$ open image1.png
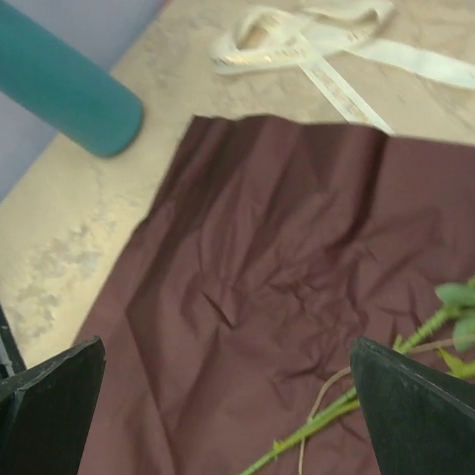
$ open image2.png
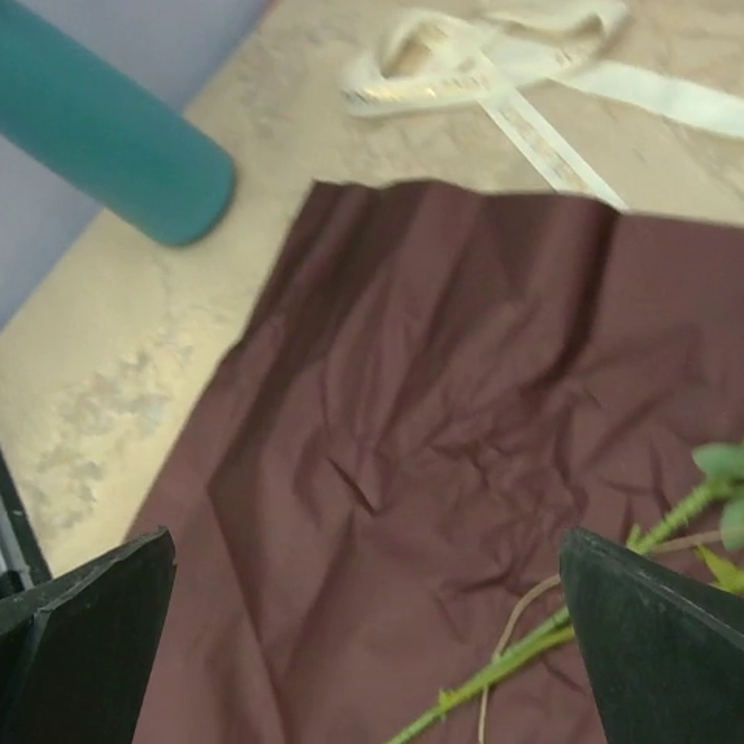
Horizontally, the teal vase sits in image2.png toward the left.
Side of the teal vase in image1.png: left.
